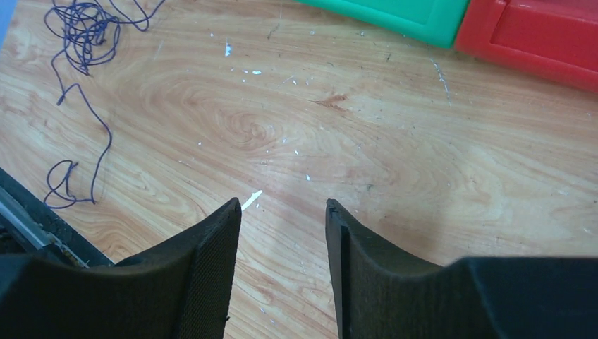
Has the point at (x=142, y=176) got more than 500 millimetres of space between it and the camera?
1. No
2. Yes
1.
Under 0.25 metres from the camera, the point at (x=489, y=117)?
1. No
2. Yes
2.
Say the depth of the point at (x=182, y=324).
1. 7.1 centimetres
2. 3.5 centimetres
1.
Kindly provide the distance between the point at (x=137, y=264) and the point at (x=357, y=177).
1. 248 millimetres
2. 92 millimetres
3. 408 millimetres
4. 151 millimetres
4.
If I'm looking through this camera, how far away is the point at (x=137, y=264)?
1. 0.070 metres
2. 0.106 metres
1.
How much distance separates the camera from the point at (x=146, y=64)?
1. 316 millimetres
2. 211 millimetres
1.
